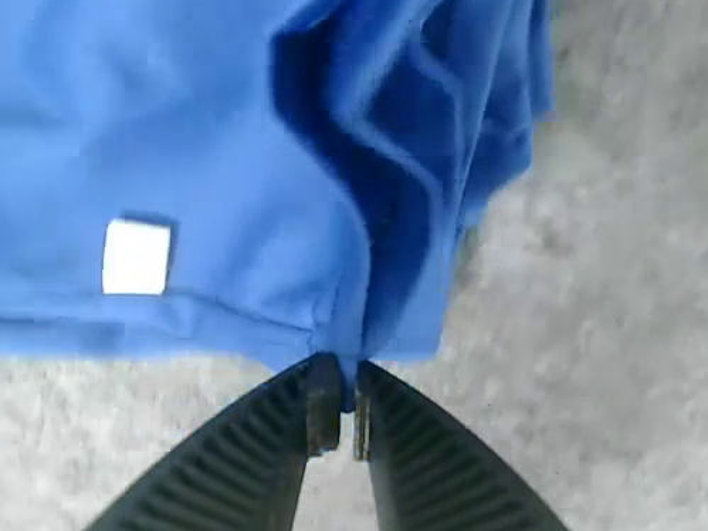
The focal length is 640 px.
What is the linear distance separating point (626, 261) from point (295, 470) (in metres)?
0.118

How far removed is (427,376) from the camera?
20.2 cm

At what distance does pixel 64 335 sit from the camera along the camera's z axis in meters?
0.193

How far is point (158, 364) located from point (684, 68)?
17.3 cm

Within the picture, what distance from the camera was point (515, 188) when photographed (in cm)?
17.3

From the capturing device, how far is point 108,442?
0.224 metres

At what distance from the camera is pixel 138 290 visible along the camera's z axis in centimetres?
18.5

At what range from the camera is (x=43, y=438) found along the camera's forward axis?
0.225 meters

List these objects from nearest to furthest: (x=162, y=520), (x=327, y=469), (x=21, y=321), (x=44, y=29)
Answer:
(x=162, y=520)
(x=44, y=29)
(x=21, y=321)
(x=327, y=469)

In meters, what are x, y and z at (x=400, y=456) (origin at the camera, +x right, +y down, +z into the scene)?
(0.008, 0.031, 0.104)

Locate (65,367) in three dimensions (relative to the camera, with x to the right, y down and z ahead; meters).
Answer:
(-0.092, 0.033, 0.211)

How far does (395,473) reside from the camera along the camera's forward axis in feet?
0.329

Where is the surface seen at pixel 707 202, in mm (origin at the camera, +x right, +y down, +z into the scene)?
(96, -17, 170)

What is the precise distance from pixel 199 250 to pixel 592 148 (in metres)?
0.109

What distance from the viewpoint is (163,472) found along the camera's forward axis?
0.314 ft

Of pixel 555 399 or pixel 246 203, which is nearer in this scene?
pixel 246 203

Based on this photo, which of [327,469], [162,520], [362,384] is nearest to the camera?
[162,520]

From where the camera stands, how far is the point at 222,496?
9.3 cm

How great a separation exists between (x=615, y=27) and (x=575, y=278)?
69mm

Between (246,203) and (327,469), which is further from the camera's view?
(327,469)

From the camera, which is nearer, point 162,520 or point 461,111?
point 162,520

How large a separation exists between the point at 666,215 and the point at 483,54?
2.94 inches

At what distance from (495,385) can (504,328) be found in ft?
0.070
